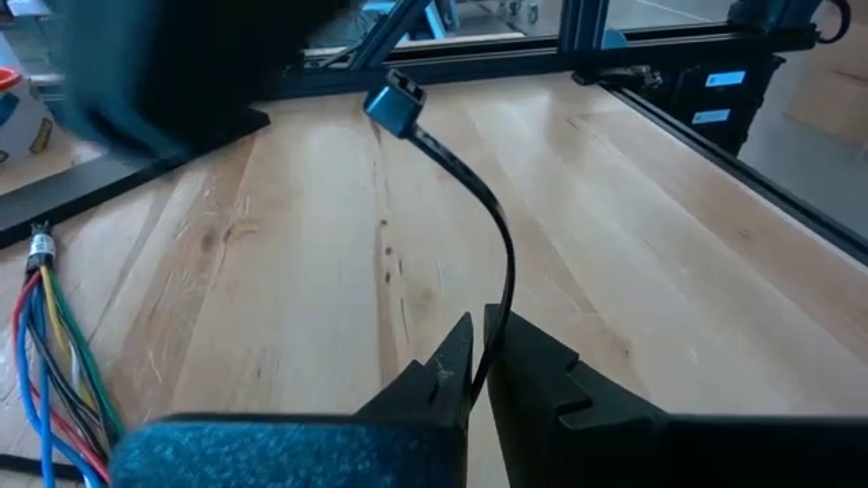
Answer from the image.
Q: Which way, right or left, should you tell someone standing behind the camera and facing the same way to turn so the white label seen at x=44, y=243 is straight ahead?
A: Left
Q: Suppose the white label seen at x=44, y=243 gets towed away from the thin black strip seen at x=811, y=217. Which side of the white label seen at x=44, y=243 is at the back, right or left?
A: Right
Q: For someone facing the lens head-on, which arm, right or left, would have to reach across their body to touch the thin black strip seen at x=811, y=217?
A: Right
